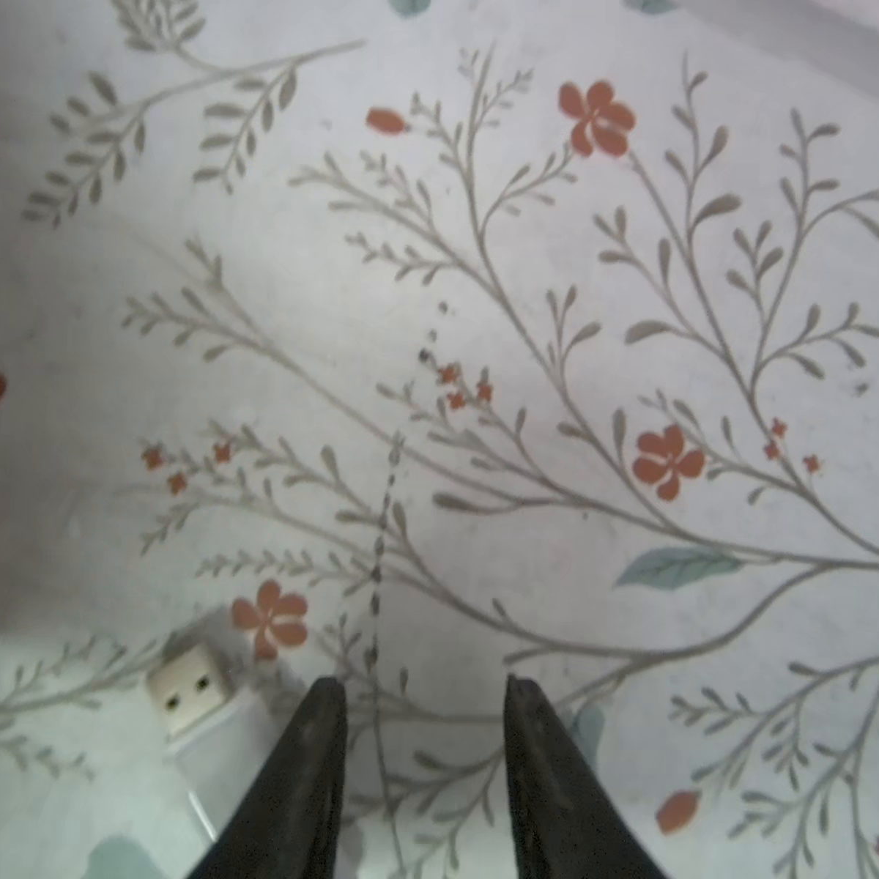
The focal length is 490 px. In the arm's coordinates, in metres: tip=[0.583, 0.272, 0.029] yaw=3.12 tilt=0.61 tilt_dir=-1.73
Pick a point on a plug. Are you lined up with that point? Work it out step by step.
Plug: pixel (190, 688)
Spot straight below the gripper: (426, 700)
Gap right in the picture: about -0.046 m
Gap up in the picture: about 0.003 m
Picture right, in the arm's axes = (cos(yaw), sin(yaw)) = (cos(3.12), sin(3.12)) = (-1.000, 0.022)
Picture up, in the arm's axes = (-sin(yaw), cos(yaw)) = (-0.022, -1.000)
Move = gap right * picture right + gap up * picture up = -0.046 * (-1.000, 0.022) + 0.003 * (-0.022, -1.000) = (0.046, -0.004) m
Target = tip + move = (0.583, 0.272) + (0.046, -0.004) = (0.629, 0.268) m
Length of the move = sqrt(0.046^2 + (-0.004)^2) = 0.046 m
Lined up (within 0.02 m)? 0.046 >= 0.02, so no
